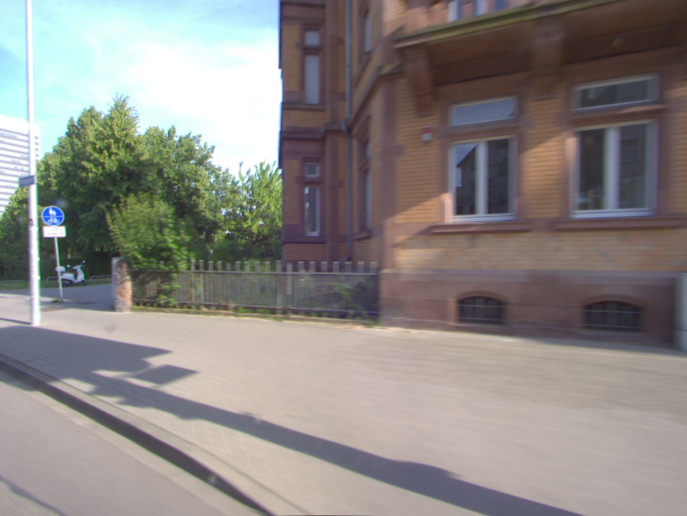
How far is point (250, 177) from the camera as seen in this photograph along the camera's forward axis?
40915 millimetres

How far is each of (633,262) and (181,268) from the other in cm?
904

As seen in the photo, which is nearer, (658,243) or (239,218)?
(658,243)

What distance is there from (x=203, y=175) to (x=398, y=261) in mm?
28131

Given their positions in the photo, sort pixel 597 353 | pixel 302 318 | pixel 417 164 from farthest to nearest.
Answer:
pixel 302 318 → pixel 417 164 → pixel 597 353

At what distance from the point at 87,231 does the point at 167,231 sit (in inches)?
848

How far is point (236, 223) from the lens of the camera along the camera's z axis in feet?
131

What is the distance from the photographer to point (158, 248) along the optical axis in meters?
10.3

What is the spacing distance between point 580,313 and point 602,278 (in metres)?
0.62

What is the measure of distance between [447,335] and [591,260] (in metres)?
2.53

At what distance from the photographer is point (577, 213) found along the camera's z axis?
23.7 feet

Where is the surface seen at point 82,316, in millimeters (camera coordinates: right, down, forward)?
(-6146, 1322, 9588)

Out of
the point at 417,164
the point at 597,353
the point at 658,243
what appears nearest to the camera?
the point at 597,353

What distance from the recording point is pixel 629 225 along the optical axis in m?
6.69

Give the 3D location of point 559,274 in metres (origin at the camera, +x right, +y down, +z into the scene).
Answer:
(3.50, 0.27, 7.05)

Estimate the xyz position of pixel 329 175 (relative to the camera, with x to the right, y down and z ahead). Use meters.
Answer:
(-0.39, -2.15, 11.53)

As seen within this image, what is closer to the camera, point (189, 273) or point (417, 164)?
point (417, 164)

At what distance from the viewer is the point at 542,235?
23.7 feet

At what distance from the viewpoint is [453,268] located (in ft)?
25.4

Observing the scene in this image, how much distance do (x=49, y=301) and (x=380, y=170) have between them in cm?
1164

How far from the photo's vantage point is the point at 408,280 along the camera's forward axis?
313 inches

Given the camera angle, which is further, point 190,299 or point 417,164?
point 190,299

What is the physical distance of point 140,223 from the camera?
10.5 metres
